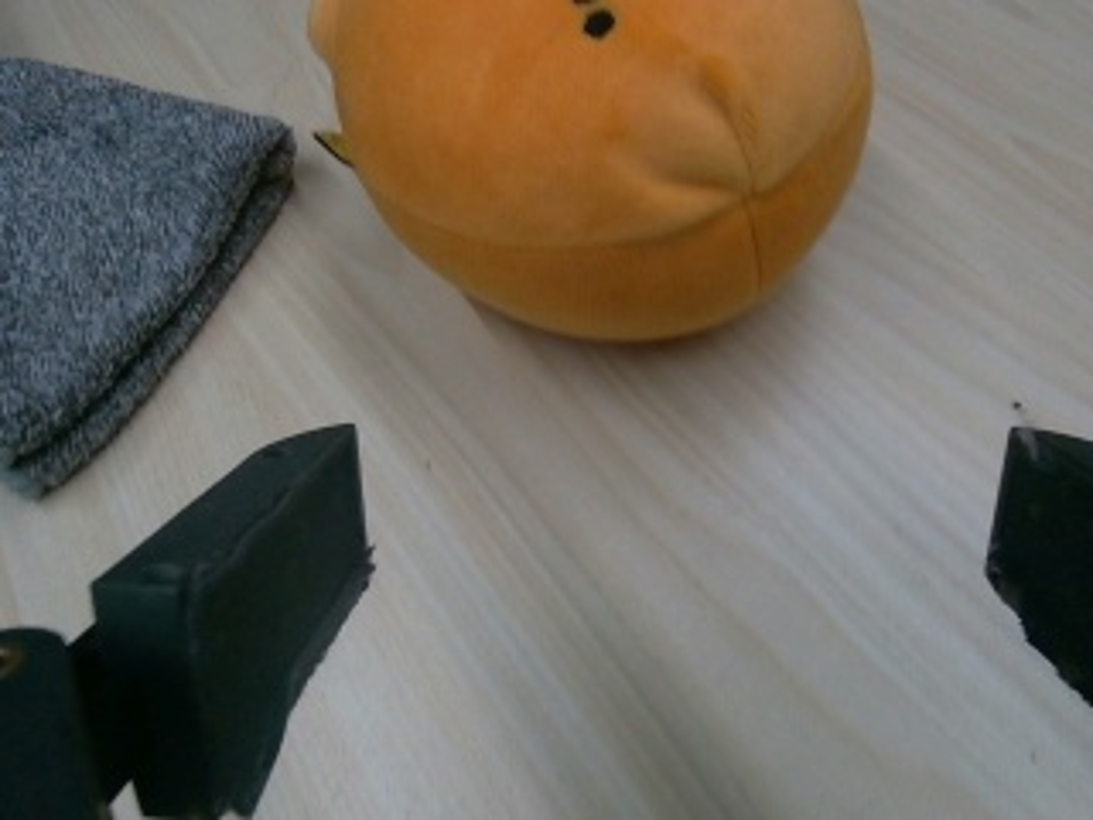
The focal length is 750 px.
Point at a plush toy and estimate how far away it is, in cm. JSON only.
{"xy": [606, 155], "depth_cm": 14.5}
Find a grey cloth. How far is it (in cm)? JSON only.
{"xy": [56, 240], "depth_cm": 23.1}
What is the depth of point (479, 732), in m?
0.17
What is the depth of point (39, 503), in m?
0.21
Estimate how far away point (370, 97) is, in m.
0.16
